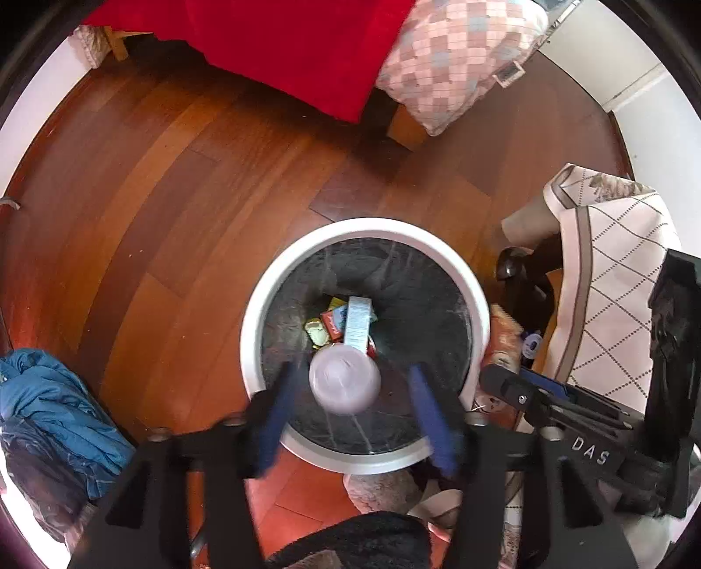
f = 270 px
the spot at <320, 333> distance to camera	18.2 inches.
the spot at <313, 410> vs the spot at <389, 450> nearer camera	The spot at <389, 450>.
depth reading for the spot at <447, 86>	11.7 inches.
